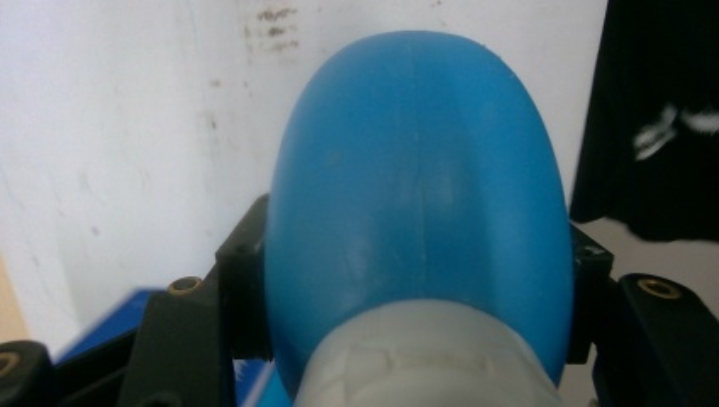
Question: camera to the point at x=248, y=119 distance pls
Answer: 29.0 cm.

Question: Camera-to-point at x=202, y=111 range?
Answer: 28.9 cm.

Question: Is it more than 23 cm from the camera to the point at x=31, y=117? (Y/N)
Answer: Y.

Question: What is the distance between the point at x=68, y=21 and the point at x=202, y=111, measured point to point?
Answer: 11.2 cm.

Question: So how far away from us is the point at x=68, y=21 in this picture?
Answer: 26.9 cm.

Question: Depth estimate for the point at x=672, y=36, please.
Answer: 26.9 cm.

